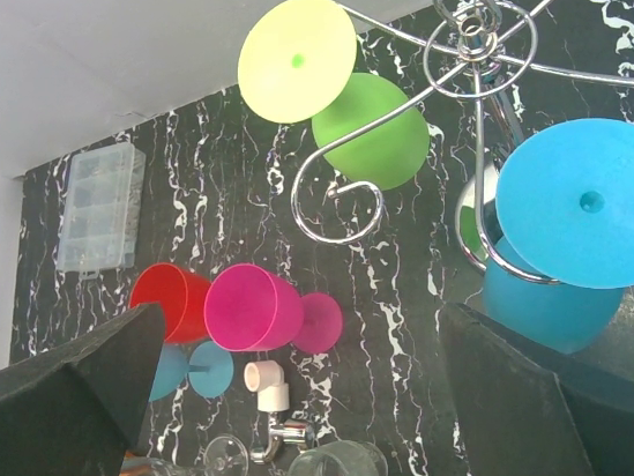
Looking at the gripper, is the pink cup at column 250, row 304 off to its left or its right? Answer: left
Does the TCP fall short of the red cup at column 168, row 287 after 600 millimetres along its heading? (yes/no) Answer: No
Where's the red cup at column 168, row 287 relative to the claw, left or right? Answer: left
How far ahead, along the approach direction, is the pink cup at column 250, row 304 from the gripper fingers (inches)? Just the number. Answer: 8.2
